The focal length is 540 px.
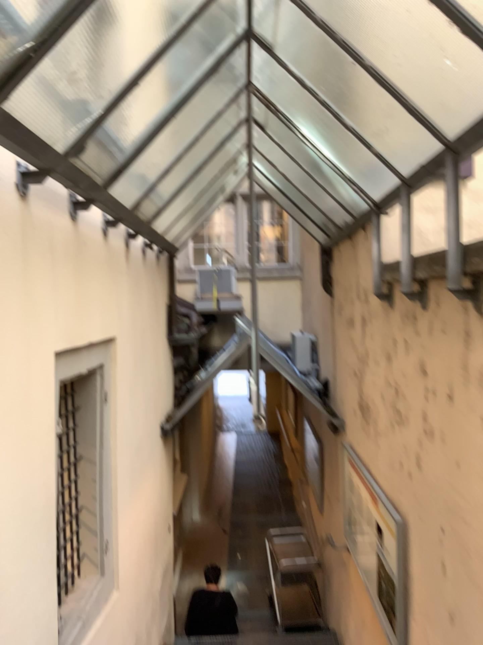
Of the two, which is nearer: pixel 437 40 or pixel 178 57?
pixel 437 40

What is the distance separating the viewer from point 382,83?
2092 mm

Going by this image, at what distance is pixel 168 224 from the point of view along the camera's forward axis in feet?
14.1

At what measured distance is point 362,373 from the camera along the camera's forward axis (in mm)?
4121

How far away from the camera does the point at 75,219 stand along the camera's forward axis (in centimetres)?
278

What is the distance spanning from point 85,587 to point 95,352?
55.3 inches

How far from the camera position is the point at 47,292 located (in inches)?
93.9

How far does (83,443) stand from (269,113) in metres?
2.41

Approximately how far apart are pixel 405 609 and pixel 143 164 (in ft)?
9.54

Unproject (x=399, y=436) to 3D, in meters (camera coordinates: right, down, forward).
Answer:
(0.93, 0.68, 3.18)

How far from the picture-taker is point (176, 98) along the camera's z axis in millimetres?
2520

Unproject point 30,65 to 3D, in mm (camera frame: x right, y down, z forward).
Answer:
(-610, -731, 1547)

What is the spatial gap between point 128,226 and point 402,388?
2044mm

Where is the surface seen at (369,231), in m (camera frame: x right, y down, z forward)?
(0.84, -0.58, 3.54)

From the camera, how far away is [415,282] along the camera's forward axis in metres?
2.75

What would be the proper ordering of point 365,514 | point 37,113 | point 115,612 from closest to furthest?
point 37,113 → point 115,612 → point 365,514

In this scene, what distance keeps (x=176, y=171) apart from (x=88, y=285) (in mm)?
995

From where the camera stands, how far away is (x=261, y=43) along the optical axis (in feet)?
8.66

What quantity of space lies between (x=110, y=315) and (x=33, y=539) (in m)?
1.58

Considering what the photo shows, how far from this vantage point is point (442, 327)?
2467mm

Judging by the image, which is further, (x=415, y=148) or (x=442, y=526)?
(x=442, y=526)

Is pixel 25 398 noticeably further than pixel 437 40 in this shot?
Yes

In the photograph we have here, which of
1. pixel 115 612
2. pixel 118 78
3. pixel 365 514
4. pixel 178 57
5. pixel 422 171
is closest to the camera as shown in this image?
pixel 118 78
